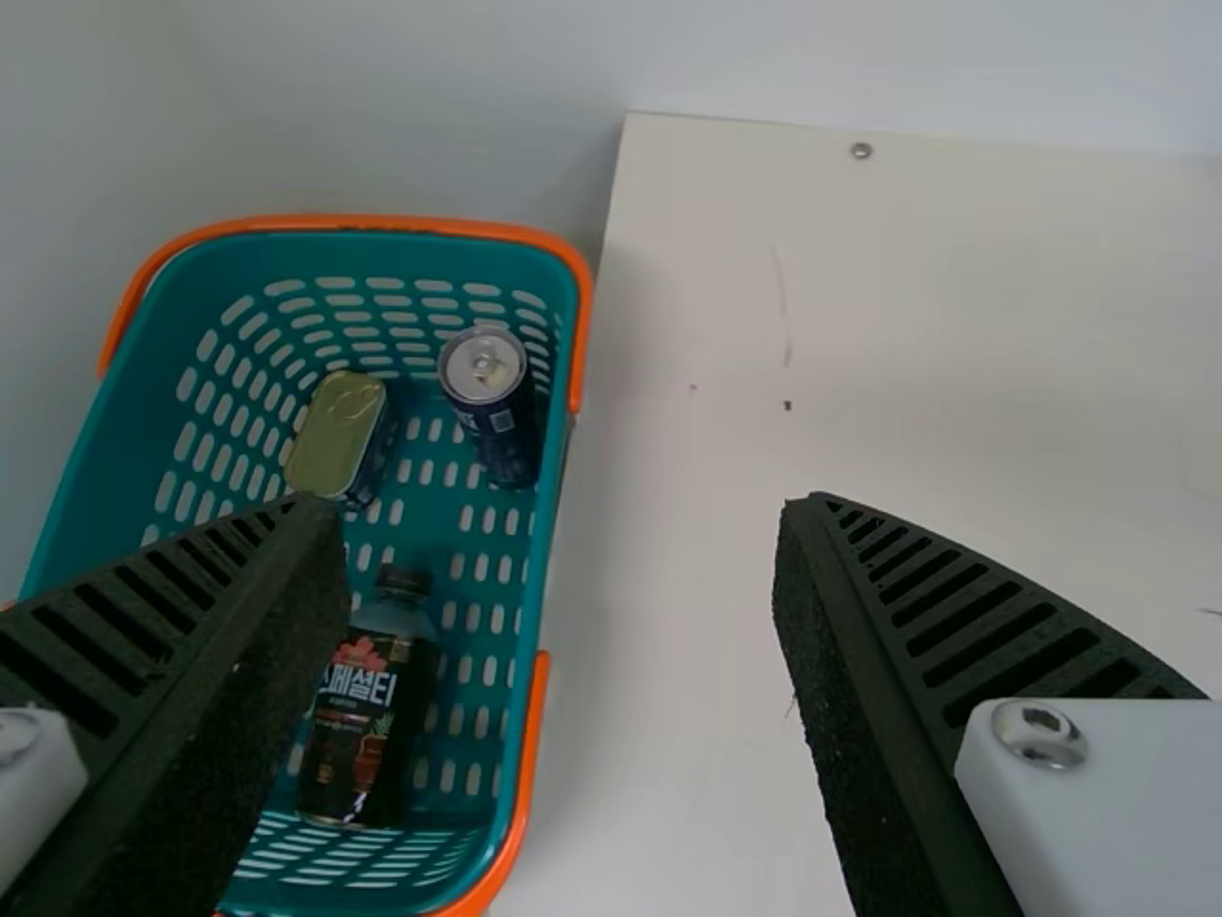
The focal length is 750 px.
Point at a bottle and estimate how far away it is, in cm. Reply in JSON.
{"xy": [375, 692], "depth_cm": 46.8}
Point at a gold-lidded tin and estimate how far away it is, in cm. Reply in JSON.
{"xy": [340, 449], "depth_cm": 55.4}
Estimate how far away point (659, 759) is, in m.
0.382
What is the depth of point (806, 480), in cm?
43.3
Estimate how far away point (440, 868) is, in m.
0.385
